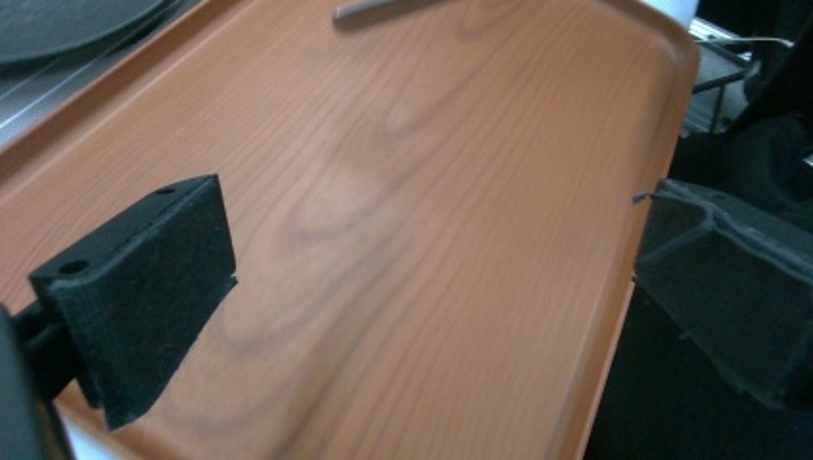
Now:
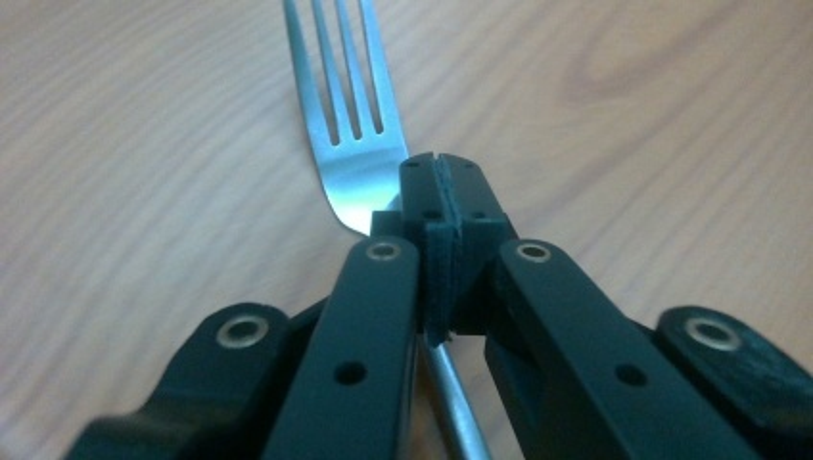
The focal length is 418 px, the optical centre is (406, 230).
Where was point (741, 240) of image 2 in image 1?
[504, 202]
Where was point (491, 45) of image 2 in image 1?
[322, 131]
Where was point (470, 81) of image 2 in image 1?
[313, 152]
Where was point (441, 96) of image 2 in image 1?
[297, 163]
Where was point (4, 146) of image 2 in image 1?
[60, 236]
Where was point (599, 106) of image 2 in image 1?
[394, 148]
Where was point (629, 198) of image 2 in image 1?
[424, 193]
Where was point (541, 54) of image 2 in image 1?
[353, 129]
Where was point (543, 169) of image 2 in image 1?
[365, 188]
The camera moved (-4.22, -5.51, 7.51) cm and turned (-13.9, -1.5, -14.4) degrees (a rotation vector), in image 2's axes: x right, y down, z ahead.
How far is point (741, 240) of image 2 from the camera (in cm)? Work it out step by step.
Same point in image 1: (504, 202)
Lens distortion: small
With the camera's turn undone = (504, 202) rotated by (13.9, 1.5, 14.4) degrees = (537, 125)
Disparity in x = 537 - 741 = -204 px
Pixels from centre = 537 - 406 = 131 px
Depth = (focal length * move right - pixels from centre * move ahead) / disparity = (418 * (-4.22) - 131 * 7.51) / (-204) = (-1763.96 - 983.81) / (-204) = -2747.77 / (-204) = 13.5 cm
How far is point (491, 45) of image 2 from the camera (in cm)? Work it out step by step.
Same point in image 1: (322, 131)
Lens distortion: small
With the camera's turn undone = (322, 131) rotated by (13.9, 1.5, 14.4) degrees = (369, -2)
Disparity in x = 369 - 491 = -122 px
Pixels from centre = 369 - 406 = -37 px
Depth = (focal length * move right - pixels from centre * move ahead) / disparity = (418 * (-4.22) - (-37) * 7.51) / (-122) = (-1763.96 - (-277.87)) / (-122) = -1486.09 / (-122) = 12.2 cm
